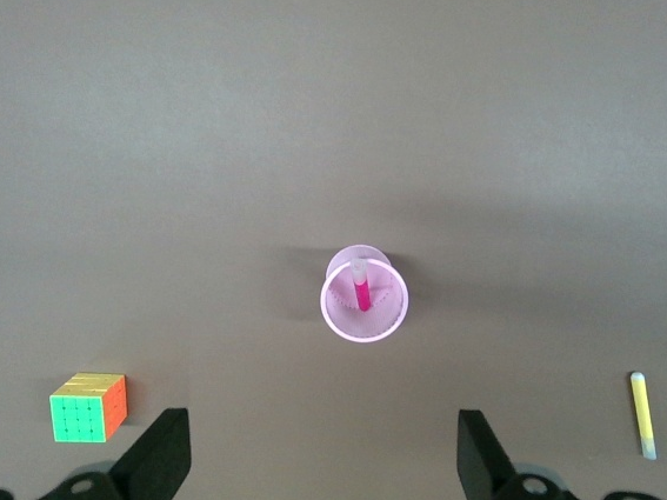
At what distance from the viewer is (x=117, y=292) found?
56.8 cm

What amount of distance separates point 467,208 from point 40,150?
0.502 metres

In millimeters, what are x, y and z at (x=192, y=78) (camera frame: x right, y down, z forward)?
(-158, -192, 522)

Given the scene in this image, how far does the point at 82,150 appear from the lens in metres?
0.537

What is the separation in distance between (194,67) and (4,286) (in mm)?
352

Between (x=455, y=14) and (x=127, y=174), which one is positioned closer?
(x=455, y=14)

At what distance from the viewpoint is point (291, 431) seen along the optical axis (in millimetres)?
602

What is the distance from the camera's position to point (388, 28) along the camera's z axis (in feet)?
1.674

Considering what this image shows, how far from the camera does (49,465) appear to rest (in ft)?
2.006

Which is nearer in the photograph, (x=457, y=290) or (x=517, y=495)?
(x=517, y=495)

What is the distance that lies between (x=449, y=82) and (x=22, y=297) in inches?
22.53

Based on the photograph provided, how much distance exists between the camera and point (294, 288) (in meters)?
0.567

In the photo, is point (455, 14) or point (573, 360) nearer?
point (455, 14)

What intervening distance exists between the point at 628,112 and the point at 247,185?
458mm

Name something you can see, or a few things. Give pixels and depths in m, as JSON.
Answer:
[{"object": "pink marker", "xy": [360, 290], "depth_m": 0.497}]

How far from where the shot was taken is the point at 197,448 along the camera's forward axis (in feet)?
1.994

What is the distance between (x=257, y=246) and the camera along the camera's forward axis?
1.830ft

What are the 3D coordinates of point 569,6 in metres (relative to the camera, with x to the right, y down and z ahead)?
(0.265, -0.273, 0.504)
